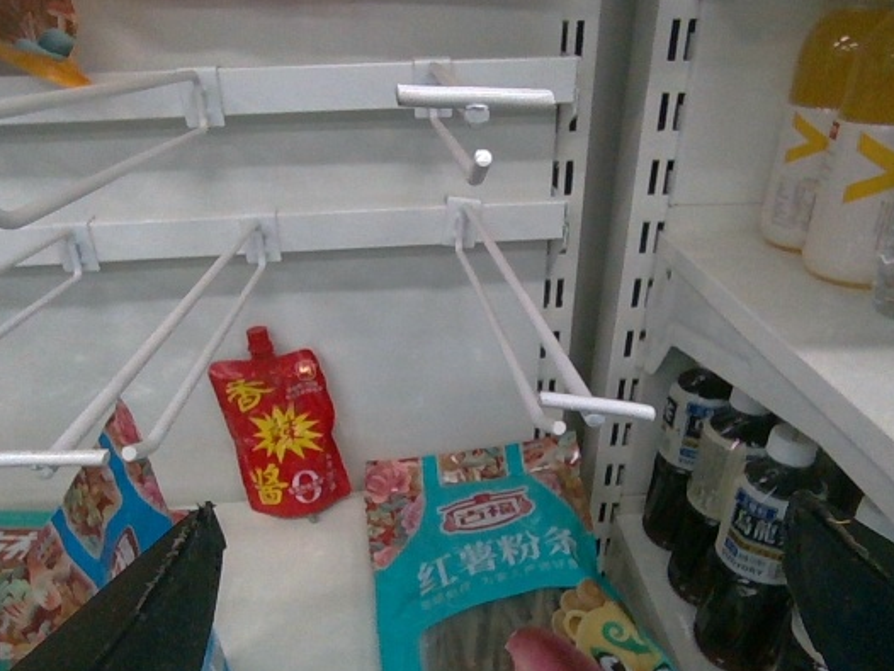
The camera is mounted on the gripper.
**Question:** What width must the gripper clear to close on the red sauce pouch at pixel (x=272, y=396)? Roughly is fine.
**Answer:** 9 cm

